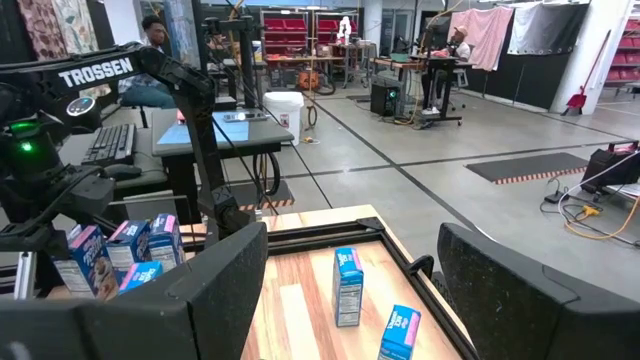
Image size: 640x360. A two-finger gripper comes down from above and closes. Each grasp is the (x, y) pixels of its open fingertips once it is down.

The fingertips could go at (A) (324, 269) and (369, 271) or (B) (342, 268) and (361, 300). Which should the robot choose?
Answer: A

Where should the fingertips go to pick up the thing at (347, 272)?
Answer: [[328, 276], [366, 271]]

